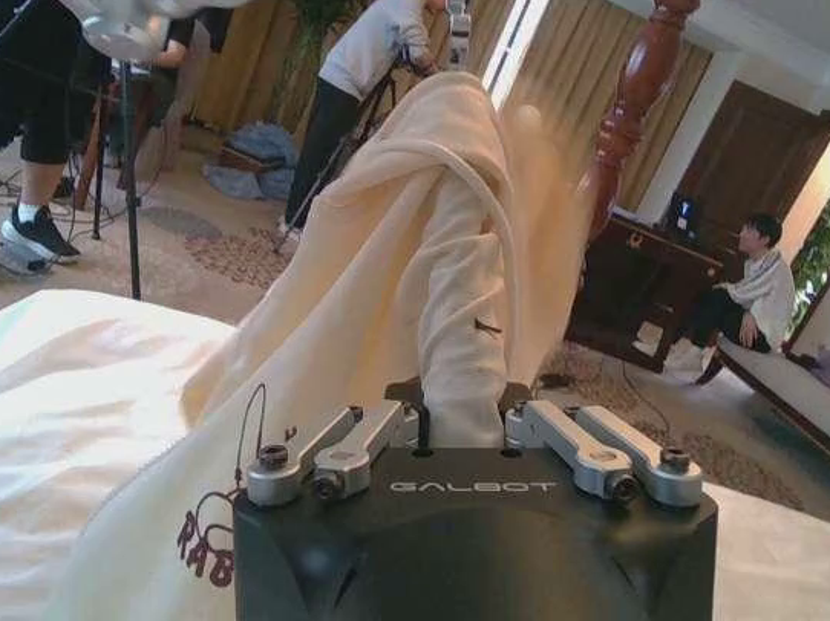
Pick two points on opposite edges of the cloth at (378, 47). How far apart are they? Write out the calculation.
True size ≈ 60.6 cm
Edges: (336, 86), (423, 6)
Apparent size = √((423 - 336)² + (86 - 6)²) = 118 px
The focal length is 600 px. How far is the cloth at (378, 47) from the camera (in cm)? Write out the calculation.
Distance from the camera = focal length · true size / apparent size = 600 · 60.6 / 118 = 308.1 cm
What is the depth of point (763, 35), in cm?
450.0
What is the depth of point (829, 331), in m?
3.996
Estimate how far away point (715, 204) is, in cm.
466.8
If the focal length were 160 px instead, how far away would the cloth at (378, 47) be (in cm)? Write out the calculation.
Distance from the camera = focal length · true size / apparent size = 160 · 60.6 / 118 = 82.2 cm
